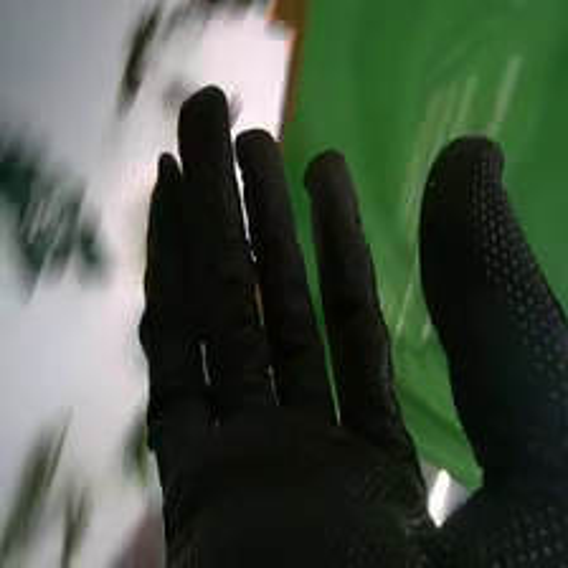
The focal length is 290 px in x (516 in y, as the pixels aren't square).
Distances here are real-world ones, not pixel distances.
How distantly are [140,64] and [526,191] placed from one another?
4.279 feet

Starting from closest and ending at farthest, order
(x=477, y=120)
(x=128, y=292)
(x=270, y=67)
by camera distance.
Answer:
(x=128, y=292)
(x=270, y=67)
(x=477, y=120)

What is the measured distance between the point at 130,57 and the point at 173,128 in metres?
0.045

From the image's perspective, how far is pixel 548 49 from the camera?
96.7cm

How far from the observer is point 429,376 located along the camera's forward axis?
131.1 cm

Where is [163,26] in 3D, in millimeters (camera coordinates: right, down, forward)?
(-81, -95, 188)

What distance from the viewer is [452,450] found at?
132.1cm

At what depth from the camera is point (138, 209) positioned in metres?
0.211

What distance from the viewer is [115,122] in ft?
0.586

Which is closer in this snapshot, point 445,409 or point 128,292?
point 128,292

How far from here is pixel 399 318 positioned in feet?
4.333

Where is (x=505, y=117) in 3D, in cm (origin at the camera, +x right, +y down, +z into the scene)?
(79.8, -33.6, 103.4)

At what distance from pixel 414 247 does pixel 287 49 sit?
106.5cm

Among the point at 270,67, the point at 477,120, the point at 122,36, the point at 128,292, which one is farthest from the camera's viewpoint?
the point at 477,120

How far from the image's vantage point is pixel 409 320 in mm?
1309

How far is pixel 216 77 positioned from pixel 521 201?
4.042ft

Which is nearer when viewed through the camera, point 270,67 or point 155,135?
point 155,135

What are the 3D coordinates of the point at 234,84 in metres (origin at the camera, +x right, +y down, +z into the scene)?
(-0.050, -0.107, 0.276)

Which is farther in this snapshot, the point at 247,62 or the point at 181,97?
the point at 247,62

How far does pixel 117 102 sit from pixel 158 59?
0.105ft

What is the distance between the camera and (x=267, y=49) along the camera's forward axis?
1.056ft

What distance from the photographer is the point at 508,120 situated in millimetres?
1032

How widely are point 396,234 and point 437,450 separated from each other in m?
0.611
